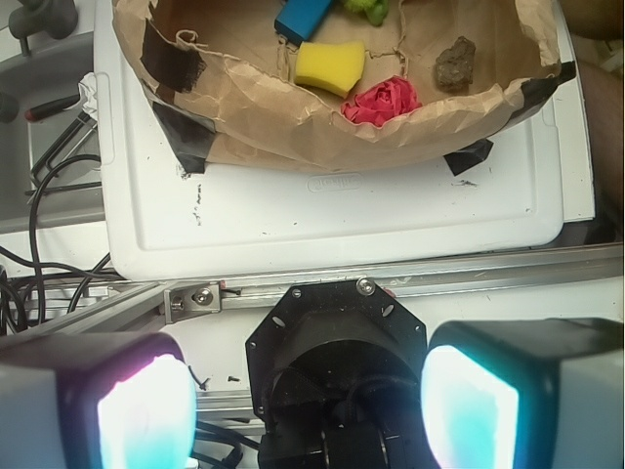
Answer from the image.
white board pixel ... (332, 211)
